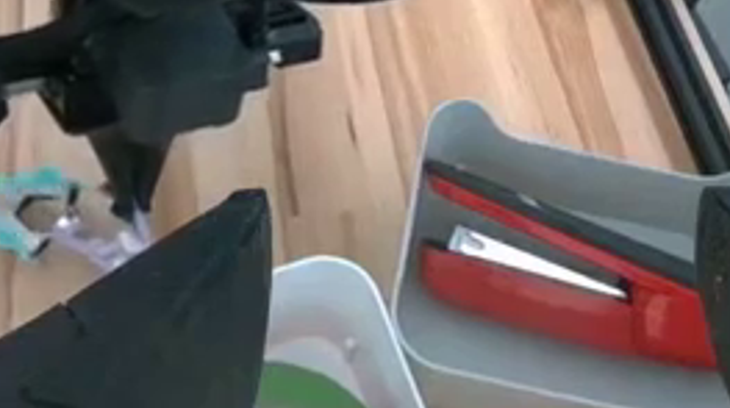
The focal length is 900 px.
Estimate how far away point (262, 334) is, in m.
0.098
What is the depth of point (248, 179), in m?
0.497
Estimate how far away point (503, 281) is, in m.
0.444
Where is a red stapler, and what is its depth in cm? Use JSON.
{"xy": [523, 265], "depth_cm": 44.5}
